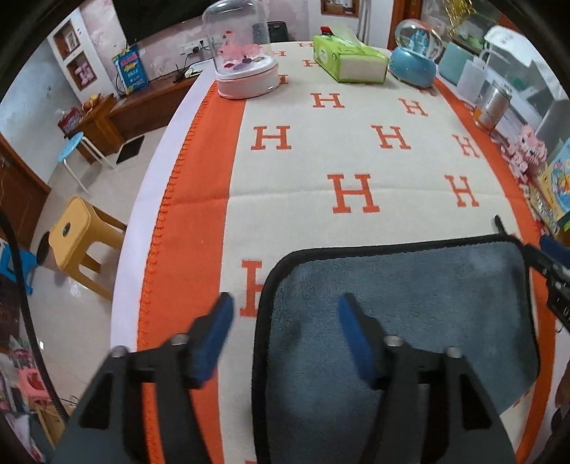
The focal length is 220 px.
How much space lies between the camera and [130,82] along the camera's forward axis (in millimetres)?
1188

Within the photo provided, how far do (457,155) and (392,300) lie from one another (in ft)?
0.794

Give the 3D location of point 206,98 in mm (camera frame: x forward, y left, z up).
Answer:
(295, 131, 240)

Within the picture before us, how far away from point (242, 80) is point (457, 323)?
1.263ft

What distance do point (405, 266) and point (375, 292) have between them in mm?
36

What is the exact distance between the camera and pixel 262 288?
0.545 feet

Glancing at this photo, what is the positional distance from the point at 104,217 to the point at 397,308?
1274 millimetres

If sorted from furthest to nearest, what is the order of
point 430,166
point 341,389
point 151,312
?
point 430,166 → point 151,312 → point 341,389

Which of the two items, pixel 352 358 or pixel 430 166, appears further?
pixel 430 166

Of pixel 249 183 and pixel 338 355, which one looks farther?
pixel 249 183

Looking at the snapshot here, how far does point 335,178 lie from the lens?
0.205 metres

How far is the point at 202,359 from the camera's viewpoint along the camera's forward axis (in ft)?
0.229

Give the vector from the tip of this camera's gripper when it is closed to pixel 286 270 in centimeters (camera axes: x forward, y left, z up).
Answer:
(3.1, -0.2, 1.4)

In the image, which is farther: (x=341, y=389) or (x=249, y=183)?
(x=249, y=183)

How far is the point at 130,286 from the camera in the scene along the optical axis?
172 millimetres

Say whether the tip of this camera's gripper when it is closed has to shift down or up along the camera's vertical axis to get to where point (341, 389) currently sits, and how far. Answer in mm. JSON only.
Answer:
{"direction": "down", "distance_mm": 65}

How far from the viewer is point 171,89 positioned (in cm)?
117.0

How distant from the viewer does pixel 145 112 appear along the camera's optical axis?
1302 millimetres

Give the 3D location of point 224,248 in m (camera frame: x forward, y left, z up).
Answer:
(0.182, 0.051, -0.006)

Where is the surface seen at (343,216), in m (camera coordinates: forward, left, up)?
(0.187, -0.052, 0.022)

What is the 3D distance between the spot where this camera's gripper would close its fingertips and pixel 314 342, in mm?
39

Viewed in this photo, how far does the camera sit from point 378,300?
0.481 ft

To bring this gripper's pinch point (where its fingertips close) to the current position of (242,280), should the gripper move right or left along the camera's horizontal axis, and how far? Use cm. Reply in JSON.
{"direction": "left", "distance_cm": 3.3}

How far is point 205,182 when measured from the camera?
214 millimetres

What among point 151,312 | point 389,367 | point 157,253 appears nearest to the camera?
point 389,367

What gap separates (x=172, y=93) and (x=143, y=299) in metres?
1.709

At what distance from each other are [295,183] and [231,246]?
0.278 ft
